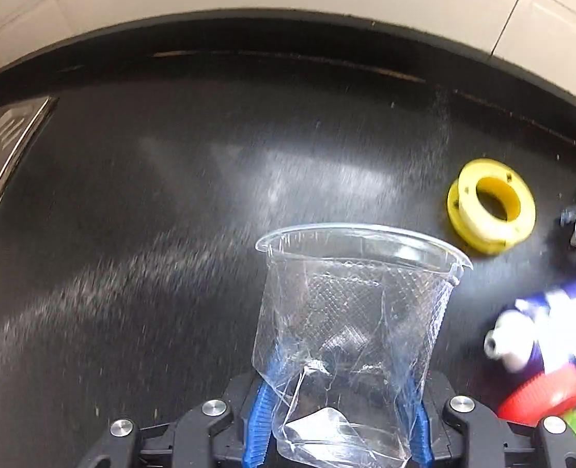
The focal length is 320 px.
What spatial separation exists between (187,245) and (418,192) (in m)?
0.149

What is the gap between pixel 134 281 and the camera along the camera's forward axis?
0.601 feet

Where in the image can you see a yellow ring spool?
[490,203]

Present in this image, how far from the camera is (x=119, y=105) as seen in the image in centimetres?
25.7

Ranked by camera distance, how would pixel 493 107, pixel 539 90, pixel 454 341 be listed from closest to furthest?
pixel 454 341 < pixel 539 90 < pixel 493 107

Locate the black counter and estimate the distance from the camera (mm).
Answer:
[152,221], 199 mm

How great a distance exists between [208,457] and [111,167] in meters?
0.231

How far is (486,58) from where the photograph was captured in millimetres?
192

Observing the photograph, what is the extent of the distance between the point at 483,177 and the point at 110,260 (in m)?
0.252

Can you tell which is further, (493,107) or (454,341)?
(493,107)

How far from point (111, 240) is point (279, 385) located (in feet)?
0.543

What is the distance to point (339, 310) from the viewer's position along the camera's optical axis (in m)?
0.085

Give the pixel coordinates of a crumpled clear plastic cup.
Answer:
(353,325)

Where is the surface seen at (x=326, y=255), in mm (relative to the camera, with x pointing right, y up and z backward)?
(11, -6, -87)

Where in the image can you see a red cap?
(544, 394)

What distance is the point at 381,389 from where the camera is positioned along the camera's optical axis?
0.080 metres

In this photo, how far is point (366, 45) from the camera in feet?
0.706

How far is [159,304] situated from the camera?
176 mm

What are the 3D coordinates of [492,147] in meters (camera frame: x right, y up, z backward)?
(0.158, 0.074, -0.209)

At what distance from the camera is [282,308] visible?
0.306ft

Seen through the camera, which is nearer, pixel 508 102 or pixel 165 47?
pixel 508 102
